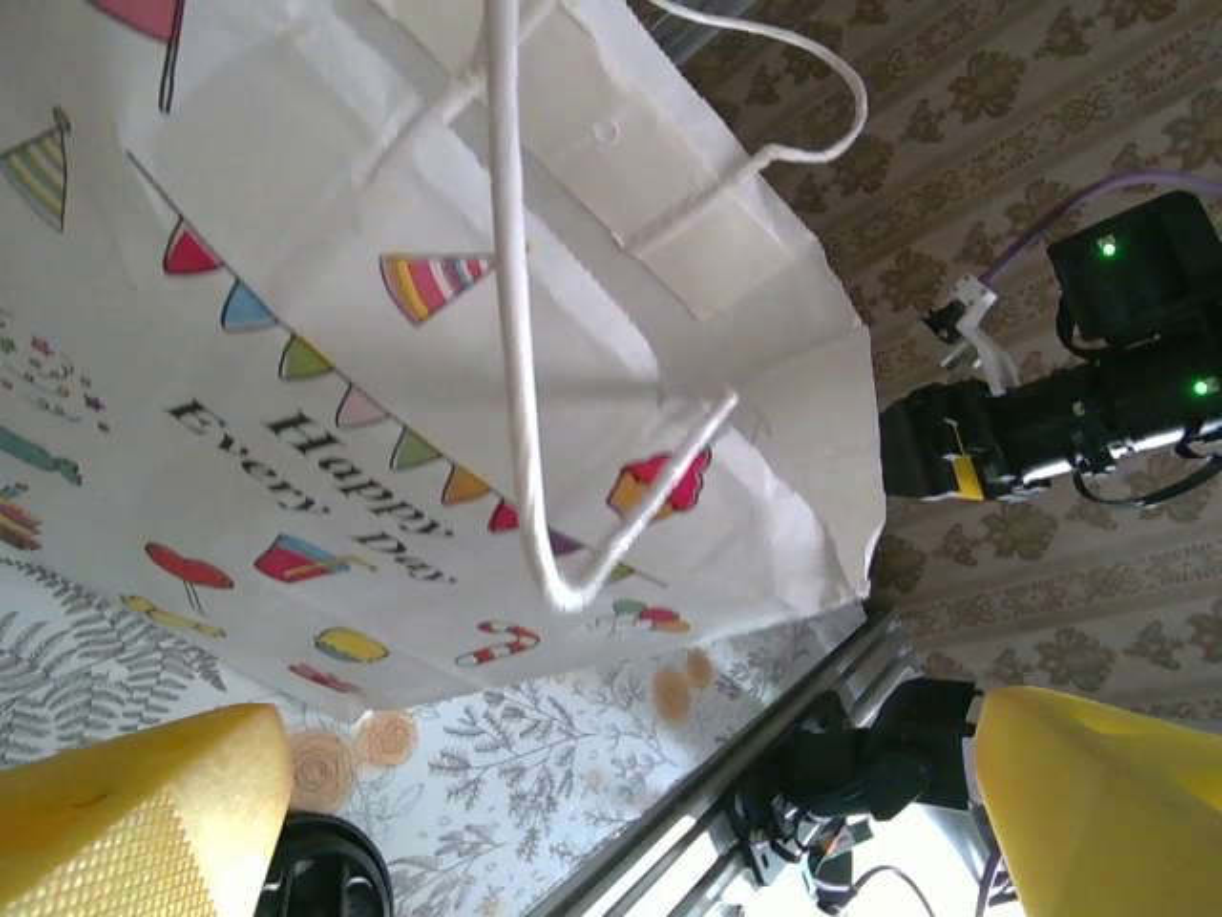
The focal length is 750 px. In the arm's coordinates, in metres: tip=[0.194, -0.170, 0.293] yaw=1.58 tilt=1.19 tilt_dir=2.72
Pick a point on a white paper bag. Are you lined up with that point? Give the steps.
White paper bag: pixel (256, 447)
Where the gripper would land if lowered vertically: (58, 854)
Error right in the picture ~ -0.024 m (measured in the arm's xy plane; from this camera angle, the point appears right of the landing spot)
Error up in the picture ~ 0.078 m
Picture right, in the arm's axes = (cos(yaw), sin(yaw)) = (cos(1.58), sin(1.58)) = (-0.009, 1.000)
Picture up, in the arm's axes = (-sin(yaw), cos(yaw)) = (-1.000, -0.009)
Move = error right * picture right + error up * picture up = -0.024 * (-0.009, 1.000) + 0.078 * (-1.000, -0.009) = (-0.078, -0.025) m
Goal = tip + move = (0.194, -0.170) + (-0.078, -0.025) = (0.116, -0.195) m
Distance to move = sqrt((-0.078)**2 + (-0.025)**2) = 0.082 m
Lined up (within 0.02 m)? 0.082 >= 0.02, so no
